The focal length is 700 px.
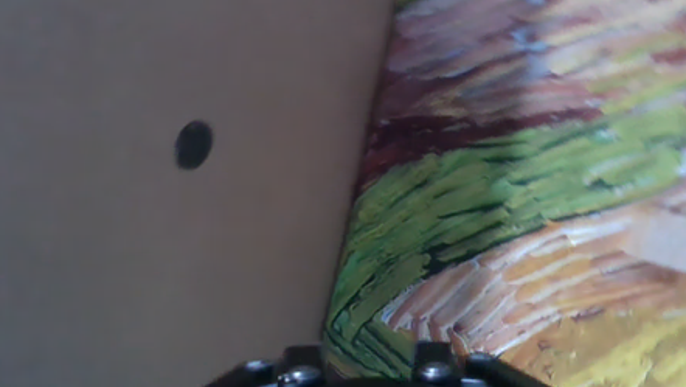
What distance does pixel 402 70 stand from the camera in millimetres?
420

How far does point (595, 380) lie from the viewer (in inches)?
16.43

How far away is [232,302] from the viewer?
0.348 m

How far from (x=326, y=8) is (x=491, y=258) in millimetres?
178

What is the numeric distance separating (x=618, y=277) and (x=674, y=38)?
14.8 cm

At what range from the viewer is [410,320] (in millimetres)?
425

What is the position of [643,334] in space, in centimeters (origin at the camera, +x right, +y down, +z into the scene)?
(17.9, 8.4, 41.4)

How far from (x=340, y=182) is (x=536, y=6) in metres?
0.160

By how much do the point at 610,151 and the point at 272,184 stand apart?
0.207 metres

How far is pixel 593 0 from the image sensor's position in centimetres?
41.3

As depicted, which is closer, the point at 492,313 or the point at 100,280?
the point at 100,280

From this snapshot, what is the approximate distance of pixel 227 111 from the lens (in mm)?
315

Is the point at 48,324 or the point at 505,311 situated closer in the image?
the point at 48,324

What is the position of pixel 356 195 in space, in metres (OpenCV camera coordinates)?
(0.008, 0.001, 0.424)

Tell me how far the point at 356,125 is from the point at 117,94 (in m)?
0.175

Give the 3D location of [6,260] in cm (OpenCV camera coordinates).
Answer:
(-11.1, 2.2, 24.1)

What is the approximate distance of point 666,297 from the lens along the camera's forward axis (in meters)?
0.412

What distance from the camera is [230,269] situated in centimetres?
34.2

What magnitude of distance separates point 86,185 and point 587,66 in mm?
295

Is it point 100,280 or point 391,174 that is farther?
point 391,174

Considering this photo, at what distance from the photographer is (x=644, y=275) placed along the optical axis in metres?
0.413
